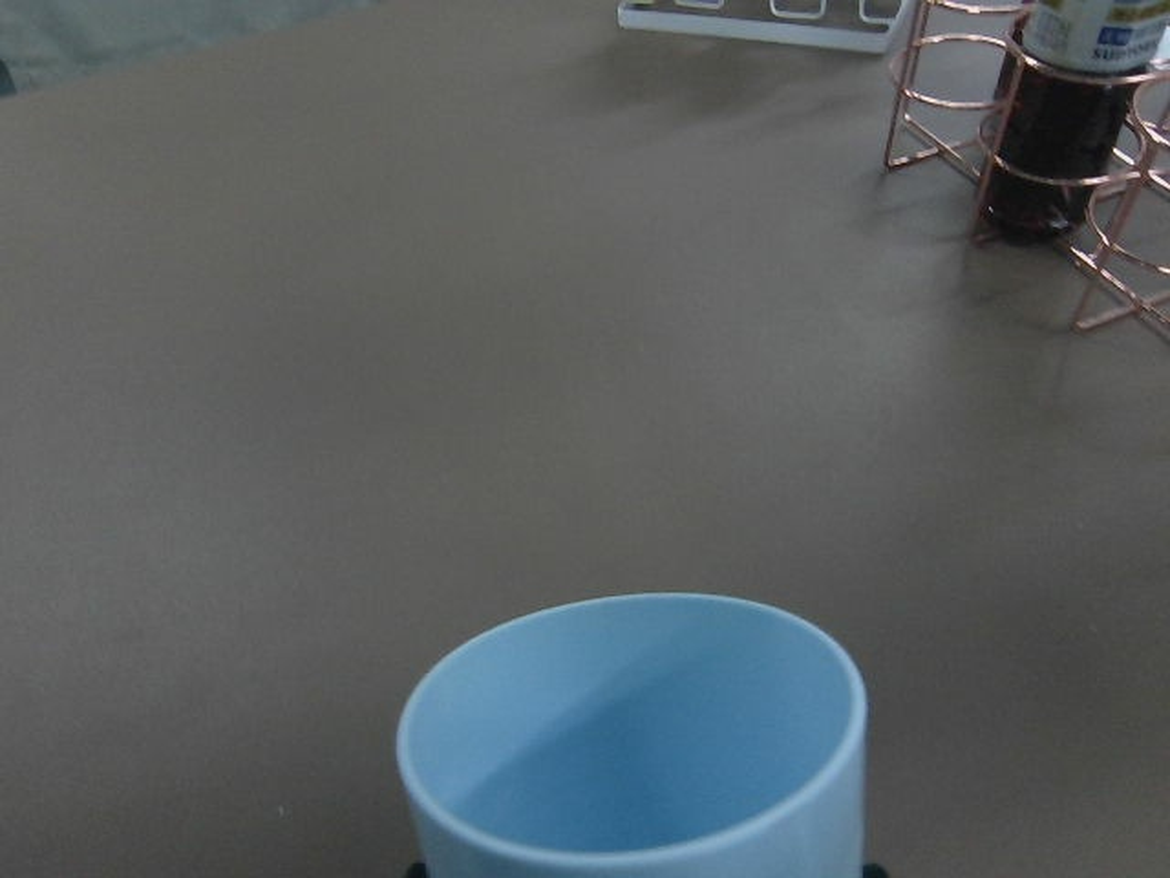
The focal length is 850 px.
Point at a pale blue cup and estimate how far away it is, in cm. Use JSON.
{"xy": [640, 736], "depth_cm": 20.7}
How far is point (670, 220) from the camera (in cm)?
58.5
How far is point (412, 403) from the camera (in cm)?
49.6
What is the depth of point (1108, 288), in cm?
47.8
